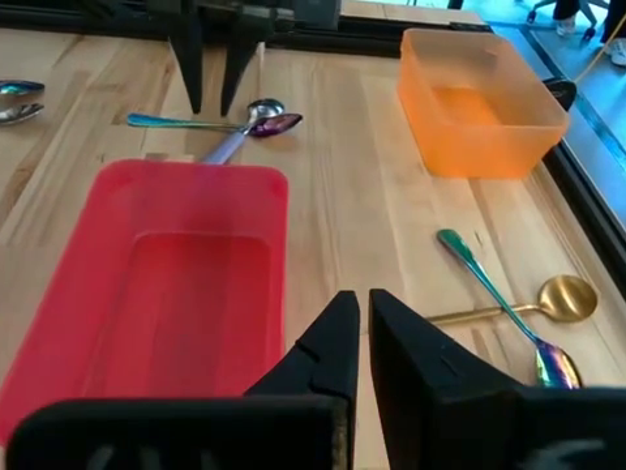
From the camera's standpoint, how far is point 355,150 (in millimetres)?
432

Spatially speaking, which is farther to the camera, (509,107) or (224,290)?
(509,107)

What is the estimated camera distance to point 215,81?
49.0 centimetres

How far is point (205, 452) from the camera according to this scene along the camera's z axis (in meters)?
0.036

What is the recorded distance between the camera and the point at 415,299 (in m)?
0.321

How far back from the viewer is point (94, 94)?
45.2 cm

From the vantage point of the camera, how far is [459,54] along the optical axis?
0.503 m

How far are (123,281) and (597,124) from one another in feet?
8.419

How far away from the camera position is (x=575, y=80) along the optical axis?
8.111 ft

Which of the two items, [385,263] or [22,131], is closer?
[385,263]

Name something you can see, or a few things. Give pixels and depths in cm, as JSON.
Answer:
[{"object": "iridescent spoon", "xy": [179, 124], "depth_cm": 43.0}, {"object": "silver spoon", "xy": [253, 120], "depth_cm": 44.2}]

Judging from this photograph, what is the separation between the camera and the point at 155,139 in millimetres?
414

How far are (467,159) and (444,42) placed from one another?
18.1cm

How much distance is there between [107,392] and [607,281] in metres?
0.388

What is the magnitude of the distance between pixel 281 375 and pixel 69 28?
0.614 metres

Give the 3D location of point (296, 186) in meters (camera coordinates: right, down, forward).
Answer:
(-0.015, -0.045, 0.391)

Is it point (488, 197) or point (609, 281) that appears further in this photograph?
point (488, 197)

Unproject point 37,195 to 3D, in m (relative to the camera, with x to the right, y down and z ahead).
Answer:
(-0.228, -0.033, 0.354)
